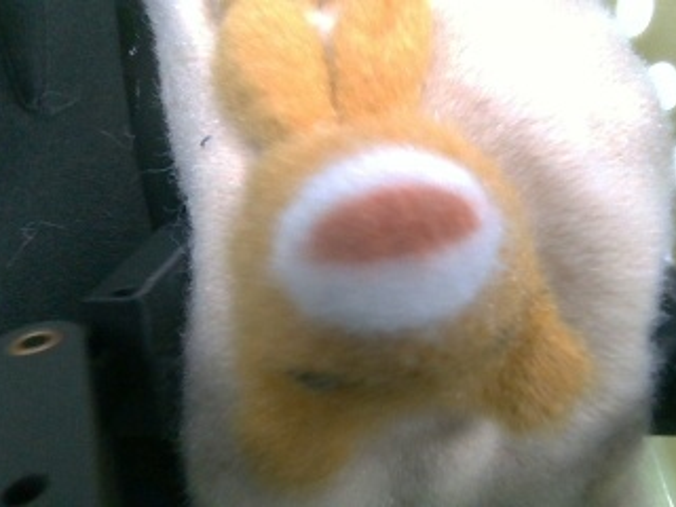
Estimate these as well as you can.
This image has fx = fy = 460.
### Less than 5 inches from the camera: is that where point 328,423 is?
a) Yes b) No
a

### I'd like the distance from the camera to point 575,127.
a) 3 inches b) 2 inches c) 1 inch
a

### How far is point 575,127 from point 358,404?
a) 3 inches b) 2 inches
b

